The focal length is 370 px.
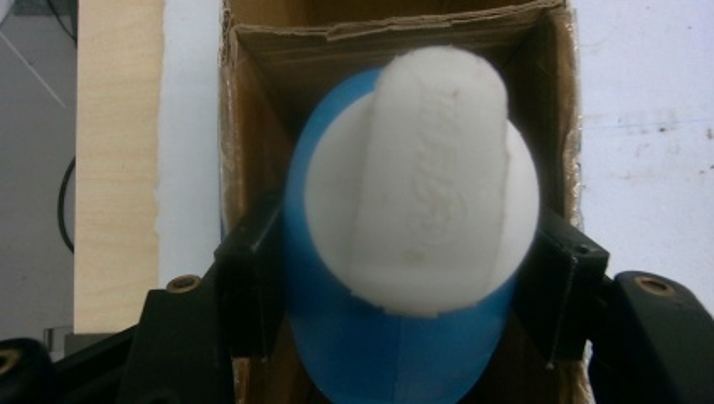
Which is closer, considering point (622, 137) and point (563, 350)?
point (563, 350)

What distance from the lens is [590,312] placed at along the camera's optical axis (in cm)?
7.4

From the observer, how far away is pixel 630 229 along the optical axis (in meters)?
0.25

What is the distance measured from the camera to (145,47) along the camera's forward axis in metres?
0.30

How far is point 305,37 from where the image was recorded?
105 mm

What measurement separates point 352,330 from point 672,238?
0.28m

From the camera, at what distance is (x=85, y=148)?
307 mm

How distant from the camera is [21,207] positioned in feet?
3.33

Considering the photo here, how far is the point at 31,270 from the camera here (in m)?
1.00

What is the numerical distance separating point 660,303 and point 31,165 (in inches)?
53.93

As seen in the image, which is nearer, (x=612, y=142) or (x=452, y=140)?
(x=452, y=140)

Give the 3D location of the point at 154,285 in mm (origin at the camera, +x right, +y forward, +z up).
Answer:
(-162, 291, -66)

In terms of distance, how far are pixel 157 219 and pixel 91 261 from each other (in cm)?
7.2

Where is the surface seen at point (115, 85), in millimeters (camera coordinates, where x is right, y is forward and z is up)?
(-204, 306, 99)

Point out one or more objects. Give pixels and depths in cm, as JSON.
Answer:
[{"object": "white cap", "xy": [421, 202], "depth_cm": 6.7}, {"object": "blue bottle", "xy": [396, 354], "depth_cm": 8.0}]

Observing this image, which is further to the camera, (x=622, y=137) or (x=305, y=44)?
(x=622, y=137)

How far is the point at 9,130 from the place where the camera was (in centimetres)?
103.3
